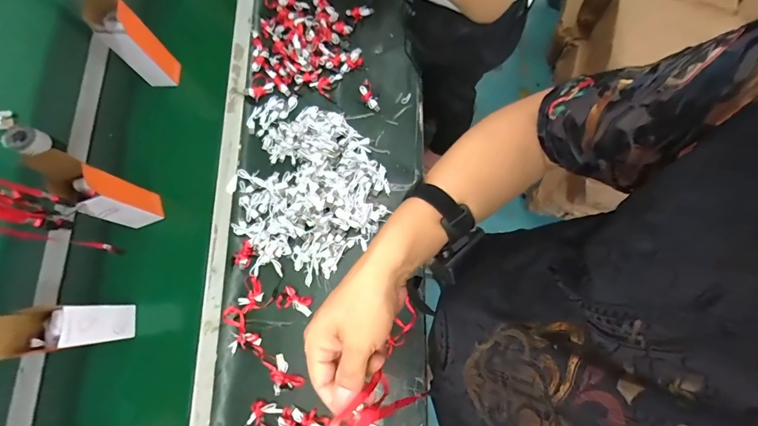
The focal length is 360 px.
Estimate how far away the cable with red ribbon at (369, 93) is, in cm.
82.5
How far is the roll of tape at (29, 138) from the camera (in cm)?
78.1
